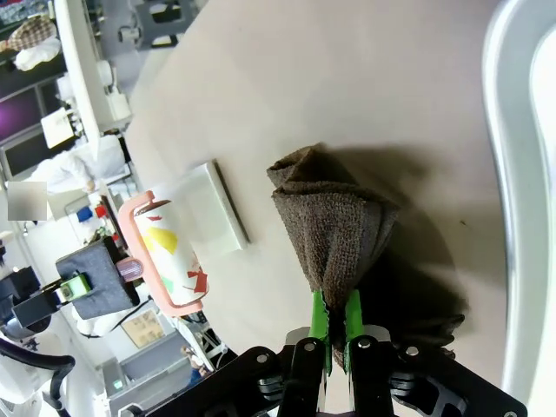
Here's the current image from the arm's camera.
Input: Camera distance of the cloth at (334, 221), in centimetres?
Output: 12.9 centimetres
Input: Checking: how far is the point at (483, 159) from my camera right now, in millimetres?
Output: 120 millimetres
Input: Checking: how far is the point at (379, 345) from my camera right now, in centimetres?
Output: 9.1 centimetres
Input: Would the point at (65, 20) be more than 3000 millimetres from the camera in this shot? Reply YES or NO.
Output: NO
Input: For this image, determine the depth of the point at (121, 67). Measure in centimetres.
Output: 341.1 centimetres
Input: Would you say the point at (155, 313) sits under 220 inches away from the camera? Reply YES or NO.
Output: YES
